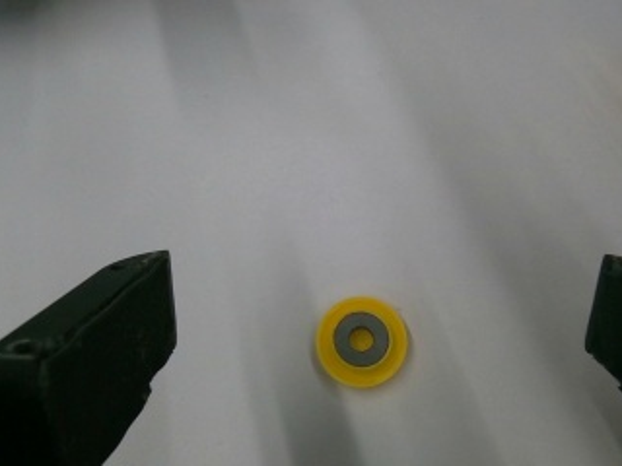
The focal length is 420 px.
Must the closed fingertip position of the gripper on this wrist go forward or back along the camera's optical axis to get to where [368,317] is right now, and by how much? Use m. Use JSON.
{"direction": "forward", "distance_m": 0.029}

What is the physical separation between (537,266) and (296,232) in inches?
3.57

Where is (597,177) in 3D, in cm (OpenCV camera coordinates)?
(11.7, -2.3, 16.4)

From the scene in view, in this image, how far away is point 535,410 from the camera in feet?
0.419

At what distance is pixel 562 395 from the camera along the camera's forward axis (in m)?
0.129

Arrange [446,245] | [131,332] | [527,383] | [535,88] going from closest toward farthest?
[131,332] → [527,383] → [446,245] → [535,88]

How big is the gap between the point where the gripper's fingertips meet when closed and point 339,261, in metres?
0.047

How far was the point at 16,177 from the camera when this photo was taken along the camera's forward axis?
19.1 cm

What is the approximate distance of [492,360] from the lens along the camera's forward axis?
0.136m

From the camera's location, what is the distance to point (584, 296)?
0.143m

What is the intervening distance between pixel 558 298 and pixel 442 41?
138mm

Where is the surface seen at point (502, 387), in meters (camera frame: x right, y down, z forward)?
(0.062, 0.050, 0.132)

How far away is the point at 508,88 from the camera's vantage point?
0.626 ft

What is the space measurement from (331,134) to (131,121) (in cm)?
9.3

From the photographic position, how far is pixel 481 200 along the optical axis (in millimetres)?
164

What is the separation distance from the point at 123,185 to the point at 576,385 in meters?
0.186

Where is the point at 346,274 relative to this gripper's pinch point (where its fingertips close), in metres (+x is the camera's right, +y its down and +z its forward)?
(-0.003, 0.009, 0.043)

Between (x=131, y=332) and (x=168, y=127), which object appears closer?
(x=131, y=332)

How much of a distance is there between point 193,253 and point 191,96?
0.084 meters

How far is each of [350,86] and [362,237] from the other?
81 millimetres

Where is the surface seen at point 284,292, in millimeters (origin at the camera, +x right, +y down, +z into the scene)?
(-9, 21, 154)

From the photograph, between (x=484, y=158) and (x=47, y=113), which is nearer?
(x=484, y=158)

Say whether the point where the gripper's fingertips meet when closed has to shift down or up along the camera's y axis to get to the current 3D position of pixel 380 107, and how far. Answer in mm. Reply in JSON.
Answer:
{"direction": "up", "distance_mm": 64}

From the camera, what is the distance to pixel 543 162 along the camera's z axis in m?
0.170

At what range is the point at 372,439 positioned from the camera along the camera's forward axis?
12.9 cm

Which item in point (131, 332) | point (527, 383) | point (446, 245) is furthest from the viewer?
point (446, 245)

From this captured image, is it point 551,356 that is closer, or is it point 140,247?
point 551,356
